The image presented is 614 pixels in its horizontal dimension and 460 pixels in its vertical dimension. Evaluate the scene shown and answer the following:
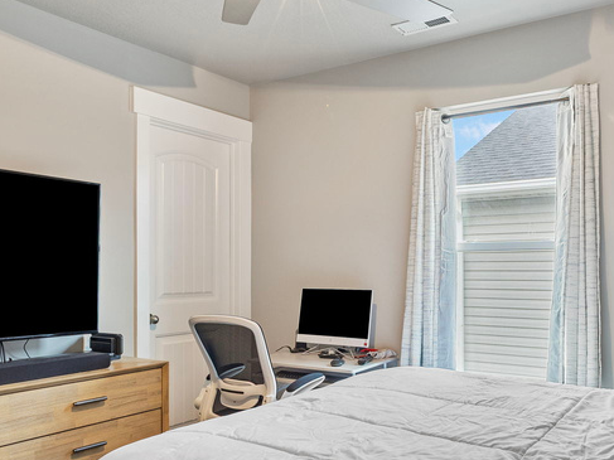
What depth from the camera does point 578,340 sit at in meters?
2.97

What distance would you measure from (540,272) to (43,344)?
8.99 feet

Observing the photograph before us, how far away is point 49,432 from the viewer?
2531 mm

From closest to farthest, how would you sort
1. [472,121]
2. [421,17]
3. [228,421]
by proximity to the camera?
[228,421], [421,17], [472,121]

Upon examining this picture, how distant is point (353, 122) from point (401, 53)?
54 cm

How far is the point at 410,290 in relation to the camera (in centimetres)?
360

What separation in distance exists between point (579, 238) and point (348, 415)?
1.93m

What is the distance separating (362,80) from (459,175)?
956 mm

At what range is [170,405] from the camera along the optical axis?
391 cm

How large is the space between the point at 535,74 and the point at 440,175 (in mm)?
780

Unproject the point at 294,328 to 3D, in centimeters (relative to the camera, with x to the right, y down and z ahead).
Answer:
(-8, 72, 426)

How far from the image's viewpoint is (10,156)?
3166mm

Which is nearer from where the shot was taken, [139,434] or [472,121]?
[139,434]

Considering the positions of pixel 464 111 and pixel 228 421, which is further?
pixel 464 111

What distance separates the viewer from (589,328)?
9.65 ft

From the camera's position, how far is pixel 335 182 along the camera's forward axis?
13.6ft

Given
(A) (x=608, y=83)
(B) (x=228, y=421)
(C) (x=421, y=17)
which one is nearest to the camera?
(B) (x=228, y=421)

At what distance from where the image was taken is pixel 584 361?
294 centimetres

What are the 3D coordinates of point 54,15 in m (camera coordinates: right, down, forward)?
(-1.35, -1.14, 3.43)

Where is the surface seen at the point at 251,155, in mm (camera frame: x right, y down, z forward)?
(-402, -548, 4590)

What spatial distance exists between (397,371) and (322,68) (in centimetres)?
249

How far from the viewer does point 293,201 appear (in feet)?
14.2

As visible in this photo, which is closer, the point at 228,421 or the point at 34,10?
the point at 228,421
